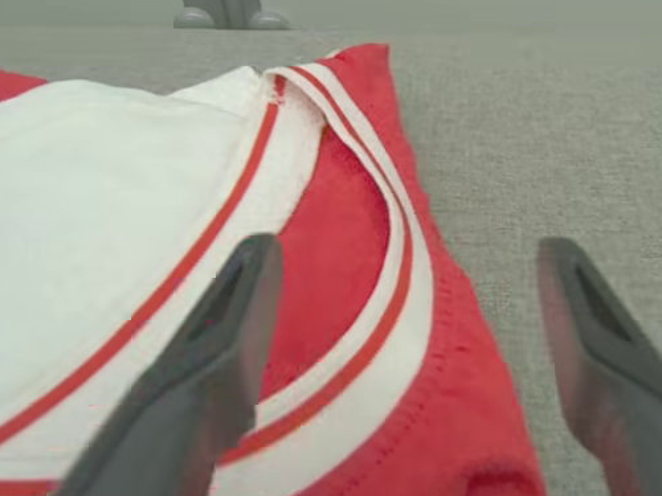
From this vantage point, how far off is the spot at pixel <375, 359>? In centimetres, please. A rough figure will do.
15 centimetres.
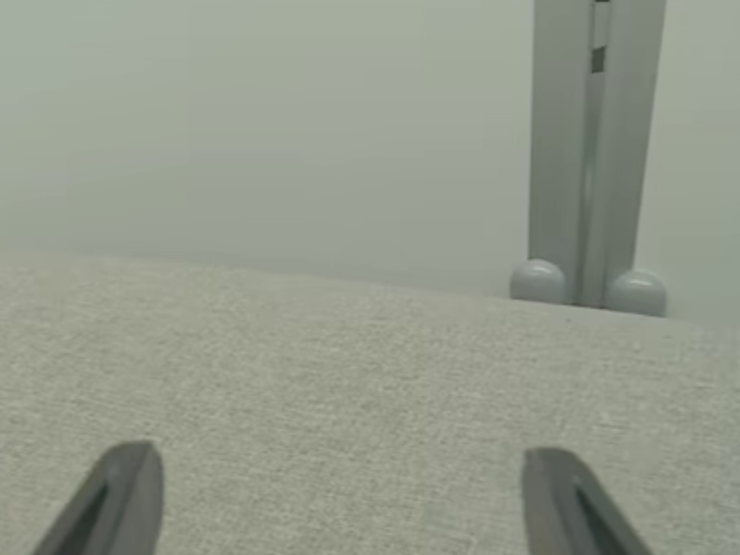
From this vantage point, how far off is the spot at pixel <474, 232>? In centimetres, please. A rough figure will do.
69 centimetres.
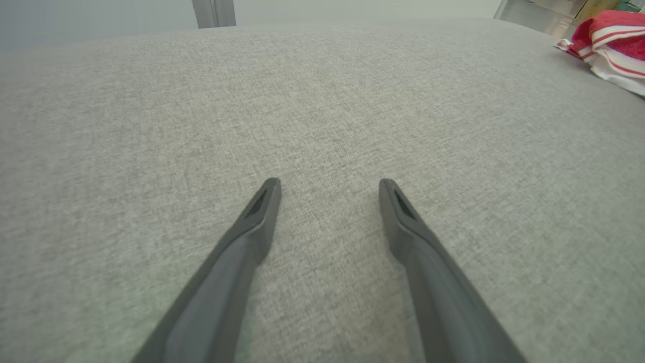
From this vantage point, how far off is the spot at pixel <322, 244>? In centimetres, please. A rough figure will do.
9 centimetres.
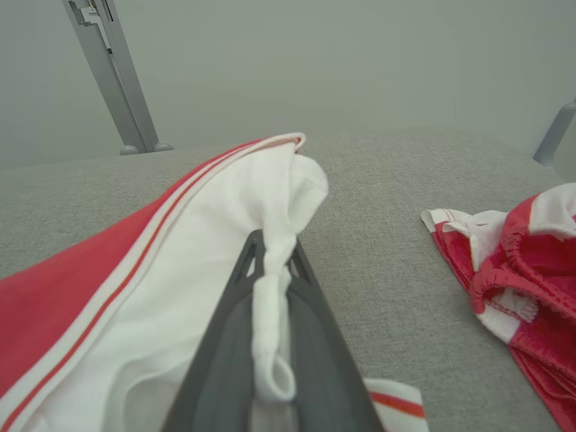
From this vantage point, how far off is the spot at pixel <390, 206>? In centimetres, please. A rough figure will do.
25 centimetres.
